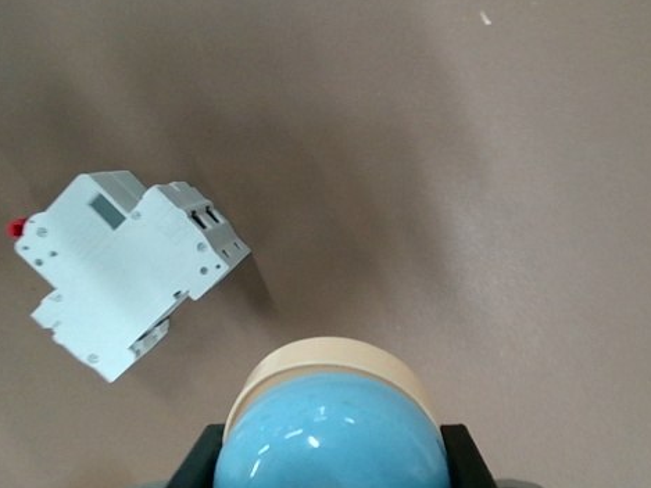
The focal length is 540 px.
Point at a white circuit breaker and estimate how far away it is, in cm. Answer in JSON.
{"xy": [124, 248], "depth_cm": 21.0}
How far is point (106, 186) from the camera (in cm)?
20.9
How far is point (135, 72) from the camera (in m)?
0.23
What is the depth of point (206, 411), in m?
0.26
